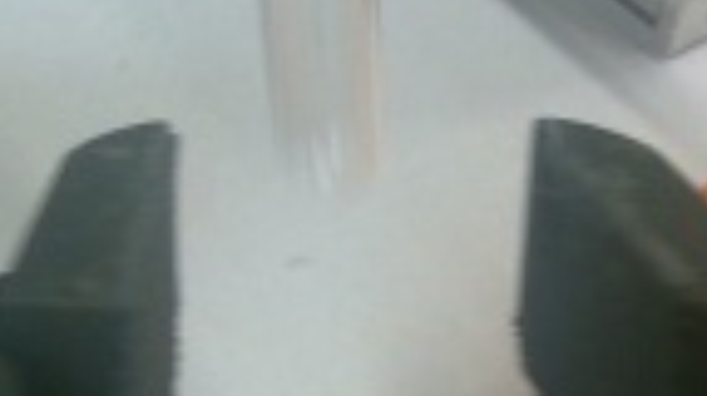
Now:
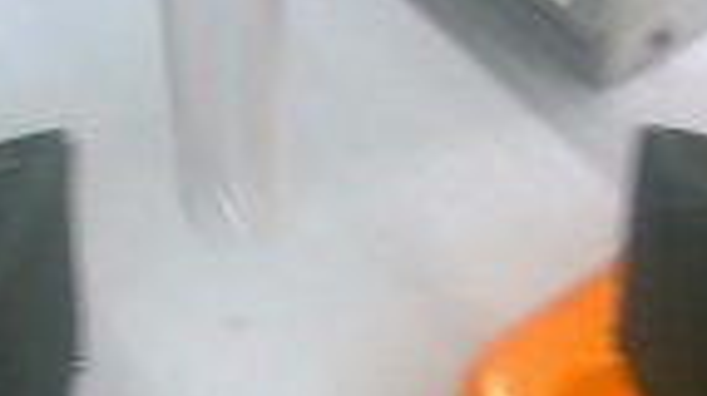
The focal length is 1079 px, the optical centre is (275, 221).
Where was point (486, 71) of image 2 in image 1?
[546, 39]
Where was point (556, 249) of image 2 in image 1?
hidden
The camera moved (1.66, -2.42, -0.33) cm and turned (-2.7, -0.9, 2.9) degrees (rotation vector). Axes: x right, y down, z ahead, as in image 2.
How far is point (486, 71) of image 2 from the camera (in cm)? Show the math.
Match in image 1: (546, 39)
Lens distortion: small
With the camera's turn undone = (546, 39) rotated by (2.7, 0.9, -2.9) degrees = (556, -29)
Parallax in y = -29 − 71 = -100 px
Pixels from centre = -29 − 221 = -250 px
Depth = (focal length × move down − pixels from centre × move ahead) ÷ parallax = (1079 × (-2.42) − (-250) × (-0.33)) ÷ (-100) = (-2611.18 − 82.5) ÷ (-100) = -2693.68 ÷ (-100) = 26.9 cm
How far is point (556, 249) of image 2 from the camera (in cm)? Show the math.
Match in image 1: hidden, so can't triangulate
Estimated depth ≈ 23.5 cm
